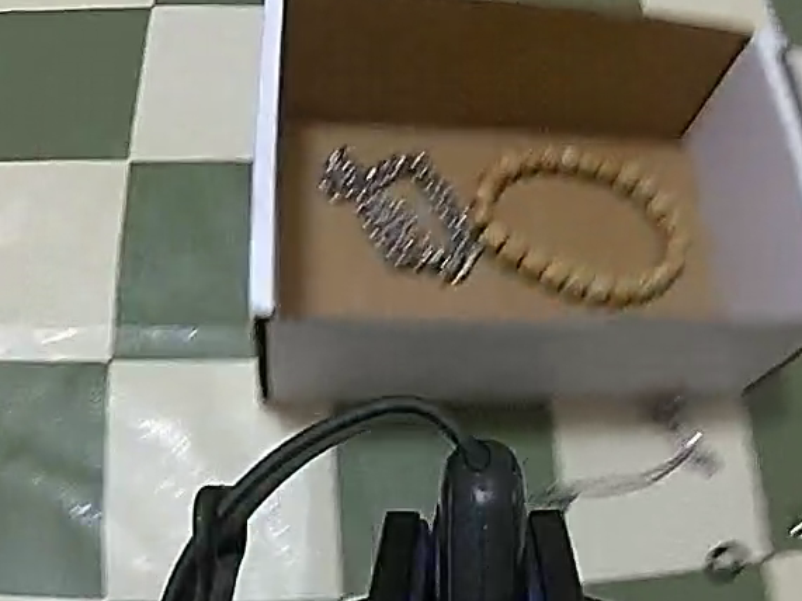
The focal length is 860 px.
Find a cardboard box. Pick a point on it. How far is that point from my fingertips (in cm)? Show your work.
Where the fingertips would meet: at (466, 534), depth ≈ 13.1 cm
Cardboard box: at (464, 82), depth ≈ 32.0 cm
Forward = object depth - fingertip depth = 32.0 - 13.1 = 18.9 cm
Right of the fingertips ≈ -0.1 cm
Down from the fingertips ≈ -12.1 cm
Total distance = sqrt(forward^2 + right^2 + down^2) = sqrt(18.9^2 + (-0.1)^2 + (-12.1)^2) = 22.4 cm
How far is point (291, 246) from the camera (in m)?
0.30
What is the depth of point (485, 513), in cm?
11.4
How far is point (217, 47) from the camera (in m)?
0.34
